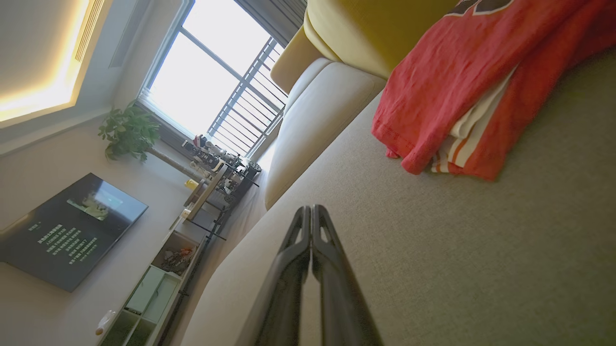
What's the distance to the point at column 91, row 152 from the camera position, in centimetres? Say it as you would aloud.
Three hundred fourteen centimetres.
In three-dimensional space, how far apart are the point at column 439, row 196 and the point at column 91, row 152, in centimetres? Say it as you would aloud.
Four hundred twenty-three centimetres.
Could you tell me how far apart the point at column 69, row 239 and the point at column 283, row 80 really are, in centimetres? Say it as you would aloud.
Two hundred eighty centimetres.
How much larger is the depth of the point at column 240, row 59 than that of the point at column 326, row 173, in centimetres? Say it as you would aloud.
Three hundred forty centimetres.
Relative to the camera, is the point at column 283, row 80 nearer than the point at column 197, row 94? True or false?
True.
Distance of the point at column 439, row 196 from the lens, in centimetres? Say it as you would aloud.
Twenty centimetres.
